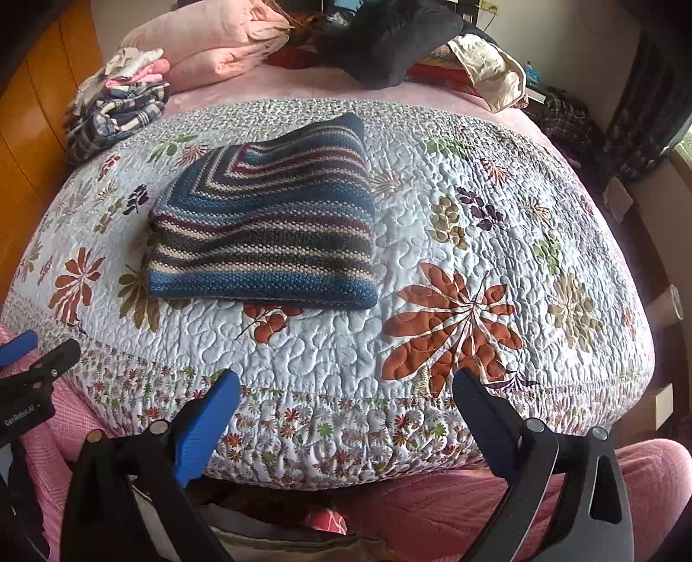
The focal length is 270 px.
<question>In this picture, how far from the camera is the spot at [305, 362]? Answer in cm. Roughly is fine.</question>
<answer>The distance between the lens and the spot at [305, 362] is 25 cm.</answer>
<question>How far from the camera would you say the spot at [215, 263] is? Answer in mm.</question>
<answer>The range from the camera to the spot at [215, 263] is 235 mm.</answer>
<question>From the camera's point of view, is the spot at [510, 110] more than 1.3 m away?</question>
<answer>No</answer>
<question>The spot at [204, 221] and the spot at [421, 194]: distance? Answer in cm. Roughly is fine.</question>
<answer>The vector from the spot at [204, 221] to the spot at [421, 194] has a length of 29 cm.</answer>
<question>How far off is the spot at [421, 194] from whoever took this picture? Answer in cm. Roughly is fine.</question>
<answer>From the lens, the spot at [421, 194] is about 36 cm away.</answer>
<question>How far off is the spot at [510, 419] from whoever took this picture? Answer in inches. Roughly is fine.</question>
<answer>From the viewpoint of this photo, the spot at [510, 419] is 3 in away.</answer>
